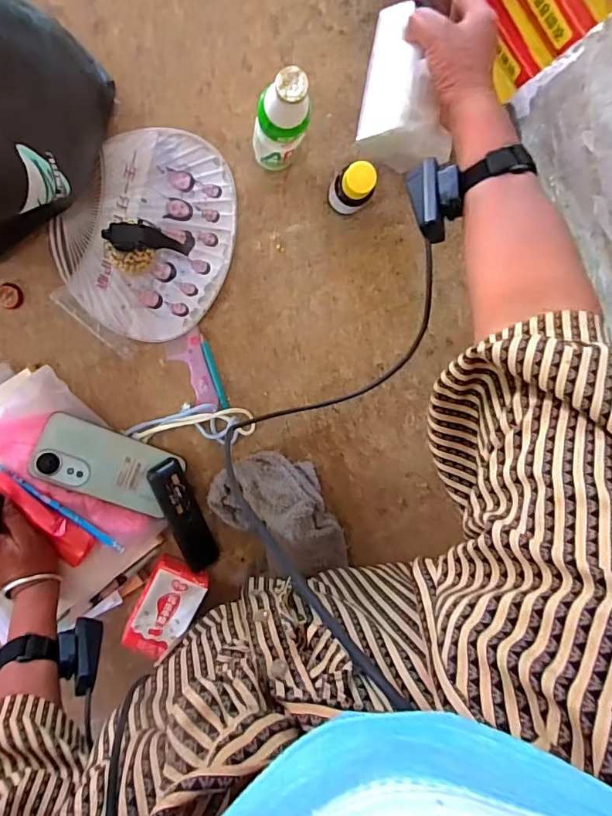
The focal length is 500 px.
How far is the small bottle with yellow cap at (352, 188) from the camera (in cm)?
53.5
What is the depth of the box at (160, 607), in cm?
60.6
